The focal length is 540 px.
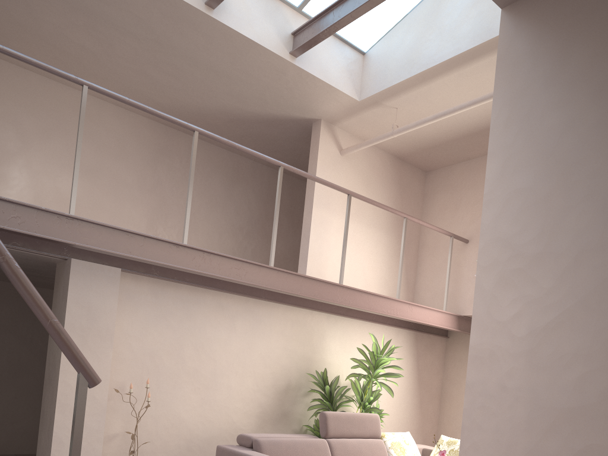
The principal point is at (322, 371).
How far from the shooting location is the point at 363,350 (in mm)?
6083

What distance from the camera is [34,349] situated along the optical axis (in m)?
6.52

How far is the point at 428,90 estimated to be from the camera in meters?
5.43

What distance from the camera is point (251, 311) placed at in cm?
565

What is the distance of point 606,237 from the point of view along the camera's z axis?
1.12m

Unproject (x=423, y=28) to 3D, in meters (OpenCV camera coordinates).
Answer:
(0.96, -3.29, 5.15)

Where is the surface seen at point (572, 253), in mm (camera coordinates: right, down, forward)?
(546, -258, 1176)

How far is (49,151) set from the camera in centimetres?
598

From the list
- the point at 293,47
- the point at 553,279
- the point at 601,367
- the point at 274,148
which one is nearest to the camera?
the point at 601,367

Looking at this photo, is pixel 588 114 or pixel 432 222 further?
pixel 432 222

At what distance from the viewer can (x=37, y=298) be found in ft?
5.71

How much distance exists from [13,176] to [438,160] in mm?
5040

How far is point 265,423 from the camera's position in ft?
19.2

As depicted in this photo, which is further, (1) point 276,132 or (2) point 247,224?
(2) point 247,224

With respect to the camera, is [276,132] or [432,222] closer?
[276,132]

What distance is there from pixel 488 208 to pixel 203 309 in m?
4.26

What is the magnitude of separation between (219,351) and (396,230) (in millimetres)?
3142

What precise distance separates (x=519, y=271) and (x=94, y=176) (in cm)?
626

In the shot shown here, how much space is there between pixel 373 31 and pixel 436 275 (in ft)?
9.68

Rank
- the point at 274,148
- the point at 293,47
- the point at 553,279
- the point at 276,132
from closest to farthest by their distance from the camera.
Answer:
1. the point at 553,279
2. the point at 293,47
3. the point at 276,132
4. the point at 274,148

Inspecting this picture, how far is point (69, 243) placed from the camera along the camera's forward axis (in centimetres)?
379

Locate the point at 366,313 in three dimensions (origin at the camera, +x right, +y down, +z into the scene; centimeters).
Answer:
(55, -72, 672)

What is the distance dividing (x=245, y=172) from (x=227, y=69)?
2201mm
